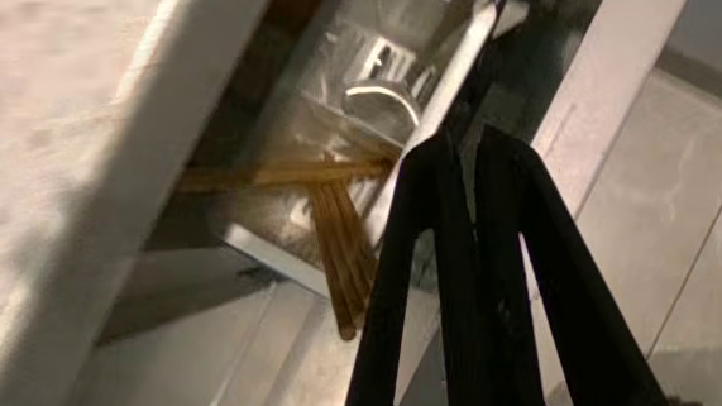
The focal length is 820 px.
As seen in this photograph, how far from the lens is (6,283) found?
152mm

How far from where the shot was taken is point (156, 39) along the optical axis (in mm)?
151

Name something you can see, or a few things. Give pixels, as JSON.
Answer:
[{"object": "white box", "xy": [362, 111]}]

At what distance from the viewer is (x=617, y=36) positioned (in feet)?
0.587

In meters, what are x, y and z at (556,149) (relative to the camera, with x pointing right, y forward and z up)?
(0.043, 0.178, 0.012)

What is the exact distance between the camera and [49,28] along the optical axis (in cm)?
15.0

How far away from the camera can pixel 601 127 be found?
0.179 meters

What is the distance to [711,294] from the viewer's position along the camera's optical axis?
958 mm

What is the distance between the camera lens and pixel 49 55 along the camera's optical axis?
15.0cm

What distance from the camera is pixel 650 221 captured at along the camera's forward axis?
3.147ft
